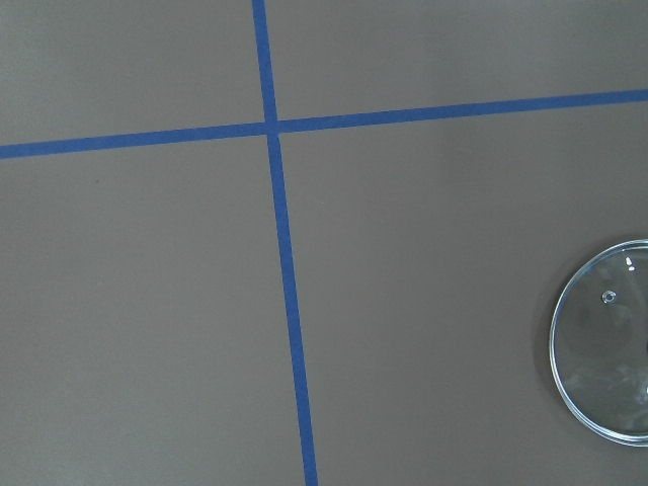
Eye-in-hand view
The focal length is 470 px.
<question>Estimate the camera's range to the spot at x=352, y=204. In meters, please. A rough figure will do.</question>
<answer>0.38 m.</answer>
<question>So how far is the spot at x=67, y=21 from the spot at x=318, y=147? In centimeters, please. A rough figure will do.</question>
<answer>22 cm.</answer>
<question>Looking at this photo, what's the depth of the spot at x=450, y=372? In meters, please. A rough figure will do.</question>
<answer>0.39 m.</answer>
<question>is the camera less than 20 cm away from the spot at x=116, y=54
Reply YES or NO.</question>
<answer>NO.</answer>
